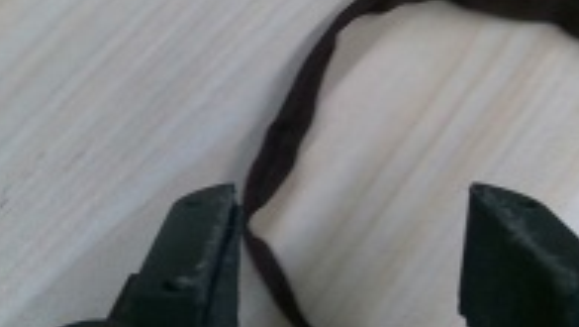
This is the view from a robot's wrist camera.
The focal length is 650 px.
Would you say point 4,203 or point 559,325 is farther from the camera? point 4,203
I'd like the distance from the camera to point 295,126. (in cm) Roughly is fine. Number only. 15
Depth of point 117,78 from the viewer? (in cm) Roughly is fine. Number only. 15
